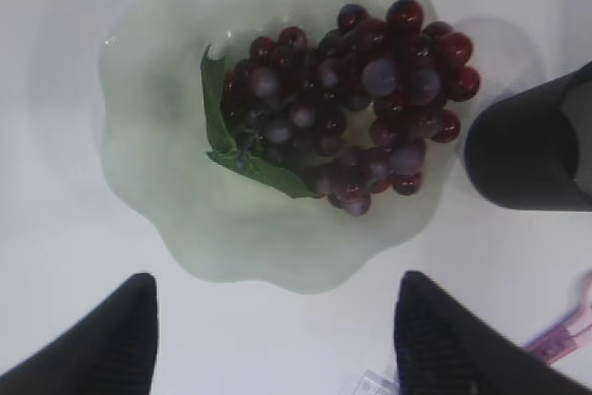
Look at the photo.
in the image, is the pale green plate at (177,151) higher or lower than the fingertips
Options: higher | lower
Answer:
higher
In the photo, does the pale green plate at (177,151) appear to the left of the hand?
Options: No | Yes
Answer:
Yes
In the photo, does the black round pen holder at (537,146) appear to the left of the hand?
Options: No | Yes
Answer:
No
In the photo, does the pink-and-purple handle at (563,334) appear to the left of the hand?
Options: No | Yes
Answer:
No
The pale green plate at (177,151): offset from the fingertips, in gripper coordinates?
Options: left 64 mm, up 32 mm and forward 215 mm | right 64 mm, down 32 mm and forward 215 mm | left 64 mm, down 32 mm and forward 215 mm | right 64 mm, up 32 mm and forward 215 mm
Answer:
left 64 mm, down 32 mm and forward 215 mm
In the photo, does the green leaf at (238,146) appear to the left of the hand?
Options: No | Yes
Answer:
Yes
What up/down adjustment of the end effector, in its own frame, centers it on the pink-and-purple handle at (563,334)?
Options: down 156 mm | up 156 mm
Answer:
down 156 mm
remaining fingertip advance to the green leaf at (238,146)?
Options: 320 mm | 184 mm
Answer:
184 mm
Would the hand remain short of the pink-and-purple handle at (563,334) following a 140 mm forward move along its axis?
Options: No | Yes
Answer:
Yes
